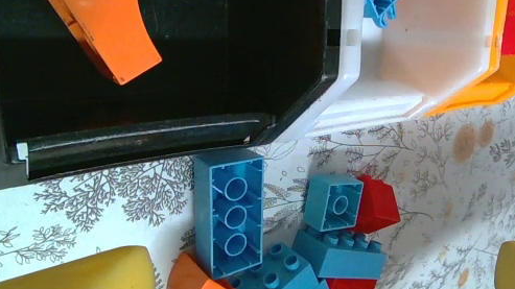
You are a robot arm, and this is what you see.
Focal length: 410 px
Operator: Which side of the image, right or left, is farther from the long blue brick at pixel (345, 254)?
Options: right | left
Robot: left
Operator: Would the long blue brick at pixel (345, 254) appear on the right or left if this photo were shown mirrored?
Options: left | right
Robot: left
